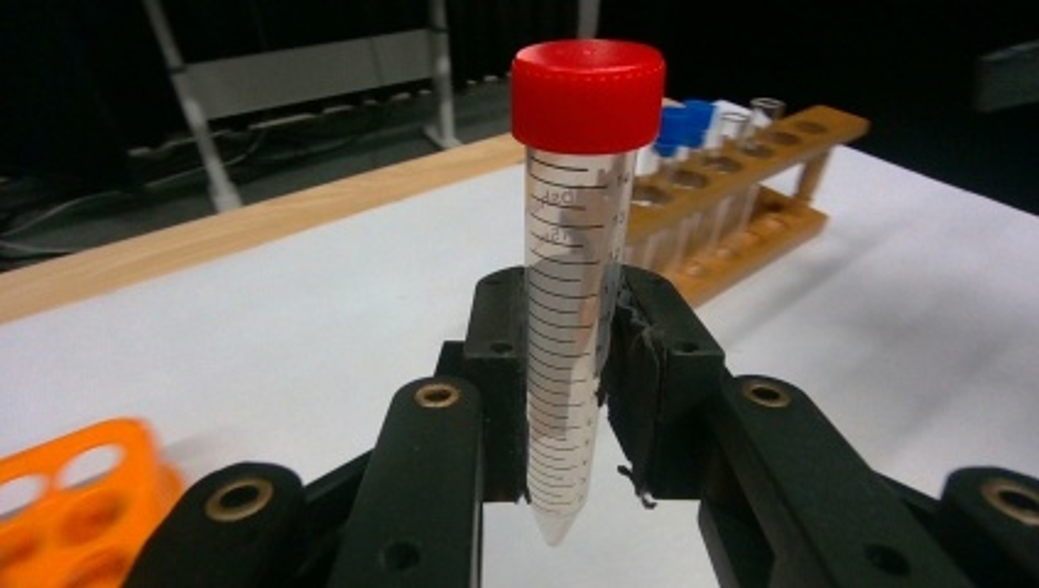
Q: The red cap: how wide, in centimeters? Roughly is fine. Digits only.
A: 2
